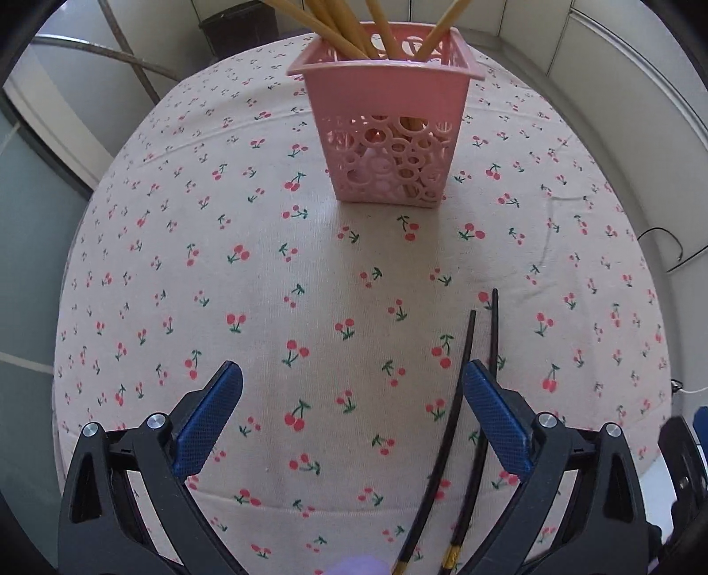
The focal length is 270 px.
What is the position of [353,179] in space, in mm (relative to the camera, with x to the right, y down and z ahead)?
(0, -64, 151)

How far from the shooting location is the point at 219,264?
0.165 meters

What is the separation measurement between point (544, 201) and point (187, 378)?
27.9 cm

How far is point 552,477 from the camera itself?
41 millimetres

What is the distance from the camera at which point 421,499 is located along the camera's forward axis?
0.112 metres

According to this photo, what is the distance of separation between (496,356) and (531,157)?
175mm

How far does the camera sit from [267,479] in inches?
4.76

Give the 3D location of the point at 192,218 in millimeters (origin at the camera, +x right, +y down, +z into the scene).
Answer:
(-124, -55, 180)

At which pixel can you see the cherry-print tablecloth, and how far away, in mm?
[221, 288], 159 mm

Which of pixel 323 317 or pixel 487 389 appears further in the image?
pixel 323 317

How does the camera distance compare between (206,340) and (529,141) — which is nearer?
(206,340)

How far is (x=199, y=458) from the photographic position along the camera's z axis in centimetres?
6.4

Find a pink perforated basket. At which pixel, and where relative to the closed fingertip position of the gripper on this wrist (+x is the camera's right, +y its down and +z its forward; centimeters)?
[389,132], offset (1.7, -10.8, -1.8)

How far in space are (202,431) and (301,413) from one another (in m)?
0.070

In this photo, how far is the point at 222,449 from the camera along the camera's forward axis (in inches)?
5.00

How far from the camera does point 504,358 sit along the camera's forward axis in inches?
5.26

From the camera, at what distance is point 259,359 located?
0.144 m

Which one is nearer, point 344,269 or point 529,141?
point 344,269

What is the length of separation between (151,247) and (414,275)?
20.3cm
